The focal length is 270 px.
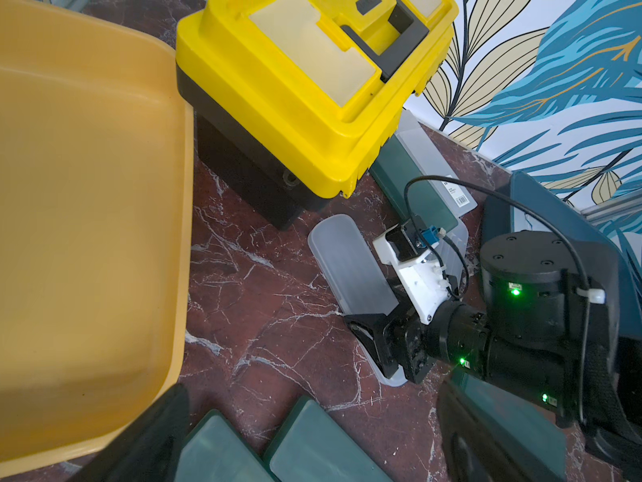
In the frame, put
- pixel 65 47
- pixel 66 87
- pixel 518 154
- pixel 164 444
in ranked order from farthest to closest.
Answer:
pixel 518 154 → pixel 66 87 → pixel 65 47 → pixel 164 444

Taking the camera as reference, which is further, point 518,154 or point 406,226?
point 518,154

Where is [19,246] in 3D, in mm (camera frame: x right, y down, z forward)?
(-273, 4, 235)

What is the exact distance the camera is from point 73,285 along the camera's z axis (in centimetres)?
24.3

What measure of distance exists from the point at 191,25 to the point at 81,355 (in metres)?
0.274

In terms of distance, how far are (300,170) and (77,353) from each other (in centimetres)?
24.7

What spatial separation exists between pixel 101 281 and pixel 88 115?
0.179 metres

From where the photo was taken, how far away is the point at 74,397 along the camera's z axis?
0.221 meters

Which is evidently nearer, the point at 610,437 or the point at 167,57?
the point at 610,437

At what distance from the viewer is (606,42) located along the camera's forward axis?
451 millimetres

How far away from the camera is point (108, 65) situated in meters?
0.289

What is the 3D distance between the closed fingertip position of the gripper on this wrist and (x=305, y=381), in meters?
0.235

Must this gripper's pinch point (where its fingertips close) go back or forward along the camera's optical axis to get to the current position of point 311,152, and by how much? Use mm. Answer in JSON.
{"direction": "forward", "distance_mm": 116}

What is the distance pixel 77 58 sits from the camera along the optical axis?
278mm

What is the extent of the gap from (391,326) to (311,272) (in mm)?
121

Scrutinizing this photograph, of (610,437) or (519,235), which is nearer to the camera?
(610,437)

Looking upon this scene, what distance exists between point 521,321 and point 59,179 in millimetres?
427

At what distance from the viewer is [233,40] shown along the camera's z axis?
0.190m

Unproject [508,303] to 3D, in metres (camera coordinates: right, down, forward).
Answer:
(0.133, 0.041, 0.196)

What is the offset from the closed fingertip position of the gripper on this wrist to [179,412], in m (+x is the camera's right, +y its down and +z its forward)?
(-0.043, 0.003, -0.009)

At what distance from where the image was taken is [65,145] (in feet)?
0.898

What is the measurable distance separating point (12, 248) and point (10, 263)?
13 mm

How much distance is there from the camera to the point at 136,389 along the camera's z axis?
0.239m

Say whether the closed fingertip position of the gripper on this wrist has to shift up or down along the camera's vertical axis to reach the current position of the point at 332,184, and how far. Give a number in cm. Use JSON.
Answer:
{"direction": "up", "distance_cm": 9.2}

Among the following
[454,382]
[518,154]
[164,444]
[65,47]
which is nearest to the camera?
[164,444]

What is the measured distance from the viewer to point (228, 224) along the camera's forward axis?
32.7 centimetres

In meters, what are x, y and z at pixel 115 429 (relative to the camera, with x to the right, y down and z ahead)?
(-0.141, 0.121, 0.181)
